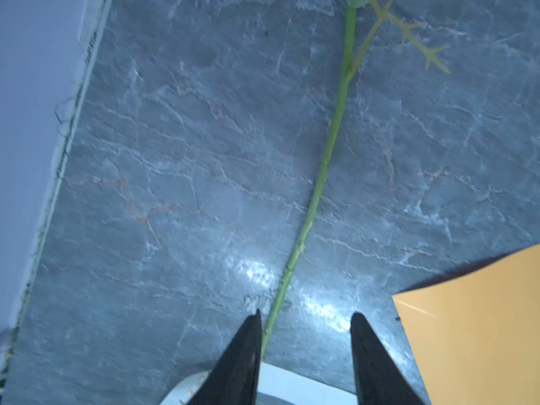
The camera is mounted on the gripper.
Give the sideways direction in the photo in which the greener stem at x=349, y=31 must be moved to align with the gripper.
left
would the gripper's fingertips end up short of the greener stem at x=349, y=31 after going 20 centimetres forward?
no
